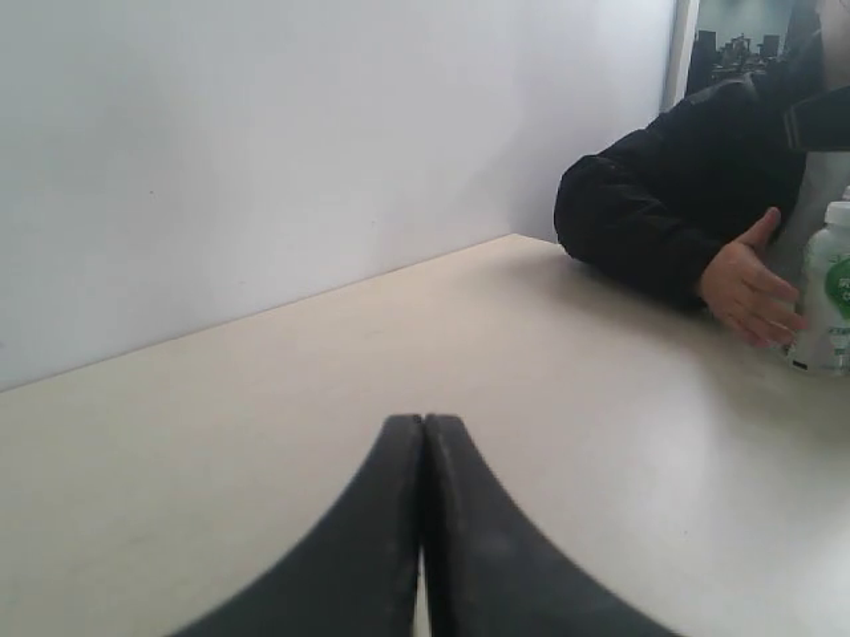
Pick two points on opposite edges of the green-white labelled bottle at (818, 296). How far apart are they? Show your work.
Actual span ≈ 13.8 cm
Edges: (818, 230), (818, 372)
Span in the image = 372 − 230 = 142 px
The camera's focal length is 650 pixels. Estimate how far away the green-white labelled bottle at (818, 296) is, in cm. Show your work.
Depth = focal length × actual span ÷ span in the image = 650 × 13.8 ÷ 142 = 63.2 cm
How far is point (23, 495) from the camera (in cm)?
46.8
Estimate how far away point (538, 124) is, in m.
1.068
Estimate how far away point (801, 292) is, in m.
0.613
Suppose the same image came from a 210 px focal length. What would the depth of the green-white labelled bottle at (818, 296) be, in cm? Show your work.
Depth = focal length × actual span ÷ span in the image = 210 × 13.8 ÷ 142 = 20.4 cm
